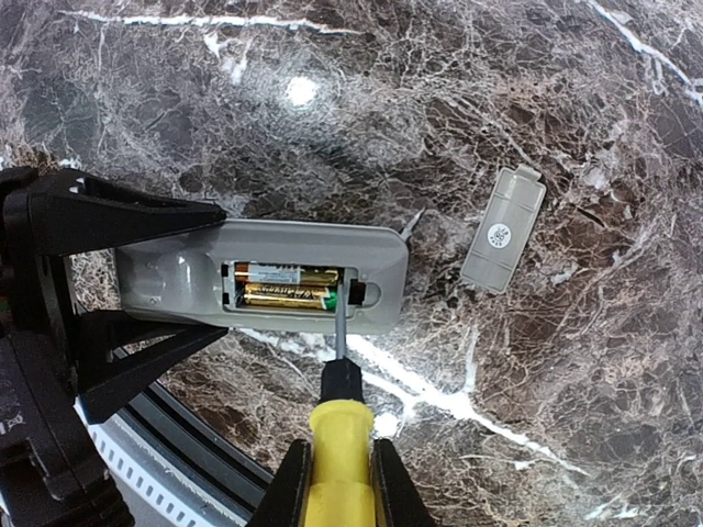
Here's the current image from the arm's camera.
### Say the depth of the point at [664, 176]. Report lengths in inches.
5.5 in

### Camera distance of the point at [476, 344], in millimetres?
174 mm

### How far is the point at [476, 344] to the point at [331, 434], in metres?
0.107 m

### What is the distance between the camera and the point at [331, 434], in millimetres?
91 mm

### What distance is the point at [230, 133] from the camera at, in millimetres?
189 mm

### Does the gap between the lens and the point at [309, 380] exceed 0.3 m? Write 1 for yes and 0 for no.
0

